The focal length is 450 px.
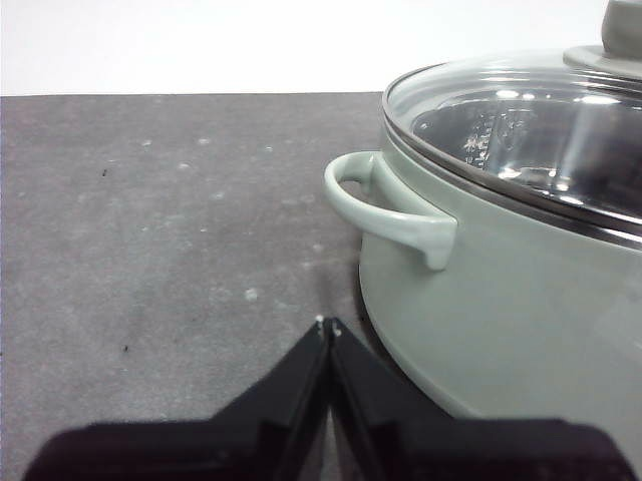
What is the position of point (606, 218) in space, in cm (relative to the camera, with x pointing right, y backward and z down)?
(8.6, -14.2, -0.7)

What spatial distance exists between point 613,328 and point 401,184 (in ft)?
0.317

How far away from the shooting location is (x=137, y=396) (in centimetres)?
25.3

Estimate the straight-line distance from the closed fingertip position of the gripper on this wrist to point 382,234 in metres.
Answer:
0.060

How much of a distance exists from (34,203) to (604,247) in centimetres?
45.6

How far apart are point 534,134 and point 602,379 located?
22.4cm

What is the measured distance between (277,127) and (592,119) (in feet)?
1.266

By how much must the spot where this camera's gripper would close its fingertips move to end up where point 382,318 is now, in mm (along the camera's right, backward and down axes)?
(30, -116, 15)

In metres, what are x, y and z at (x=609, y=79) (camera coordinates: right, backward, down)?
(0.196, -0.320, -0.113)

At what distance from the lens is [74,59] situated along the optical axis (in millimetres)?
685

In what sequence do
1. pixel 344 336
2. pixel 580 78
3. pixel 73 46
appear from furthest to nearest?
pixel 73 46, pixel 580 78, pixel 344 336

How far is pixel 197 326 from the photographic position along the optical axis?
300 mm

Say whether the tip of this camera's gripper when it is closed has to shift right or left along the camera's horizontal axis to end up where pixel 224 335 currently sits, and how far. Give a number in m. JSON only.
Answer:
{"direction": "left", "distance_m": 0.067}

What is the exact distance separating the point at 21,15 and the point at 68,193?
0.388 m

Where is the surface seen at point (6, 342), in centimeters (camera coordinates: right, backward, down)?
(-20.0, -28.3, 6.3)

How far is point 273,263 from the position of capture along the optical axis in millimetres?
359

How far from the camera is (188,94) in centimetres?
72.5

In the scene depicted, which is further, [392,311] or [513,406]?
[392,311]

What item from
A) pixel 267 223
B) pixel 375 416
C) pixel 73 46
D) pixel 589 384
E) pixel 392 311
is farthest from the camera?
pixel 73 46

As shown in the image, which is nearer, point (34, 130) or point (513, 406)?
point (513, 406)

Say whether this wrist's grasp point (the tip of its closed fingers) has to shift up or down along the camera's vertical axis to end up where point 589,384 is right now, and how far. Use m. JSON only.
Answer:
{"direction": "down", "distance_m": 0.026}

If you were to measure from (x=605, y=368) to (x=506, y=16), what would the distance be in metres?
0.744

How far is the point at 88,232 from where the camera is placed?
0.387 metres

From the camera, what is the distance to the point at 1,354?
27.6cm

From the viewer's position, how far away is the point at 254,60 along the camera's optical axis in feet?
2.380

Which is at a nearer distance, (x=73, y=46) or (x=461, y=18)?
(x=73, y=46)

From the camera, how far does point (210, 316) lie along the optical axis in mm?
307
